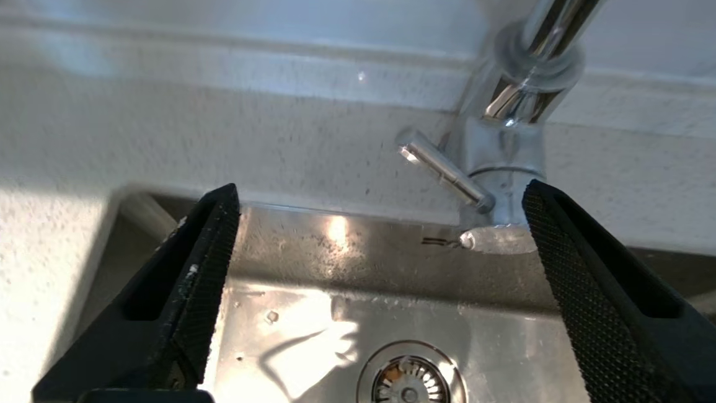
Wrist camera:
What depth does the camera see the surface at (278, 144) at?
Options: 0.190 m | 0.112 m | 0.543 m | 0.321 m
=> 0.321 m
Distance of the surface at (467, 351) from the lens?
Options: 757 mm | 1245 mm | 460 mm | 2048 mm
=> 460 mm
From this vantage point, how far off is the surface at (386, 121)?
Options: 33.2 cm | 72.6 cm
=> 33.2 cm
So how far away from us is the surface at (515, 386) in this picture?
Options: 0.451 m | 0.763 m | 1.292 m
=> 0.451 m
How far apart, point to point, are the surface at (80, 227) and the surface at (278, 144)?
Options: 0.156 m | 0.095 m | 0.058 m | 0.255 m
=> 0.156 m
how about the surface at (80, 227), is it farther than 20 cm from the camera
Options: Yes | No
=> Yes
